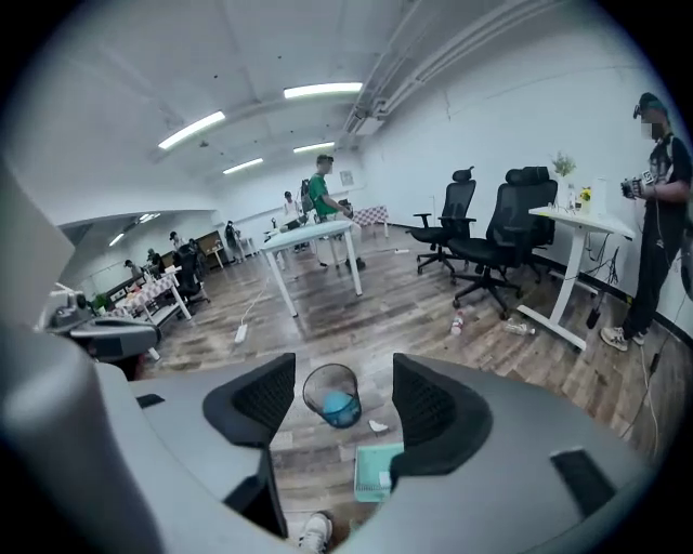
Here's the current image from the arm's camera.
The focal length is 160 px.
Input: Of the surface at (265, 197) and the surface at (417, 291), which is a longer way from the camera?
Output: The surface at (265, 197) is farther.
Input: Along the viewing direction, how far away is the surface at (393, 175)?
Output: I'd estimate 380 cm.
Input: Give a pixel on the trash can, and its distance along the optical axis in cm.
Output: (331, 395), 72 cm
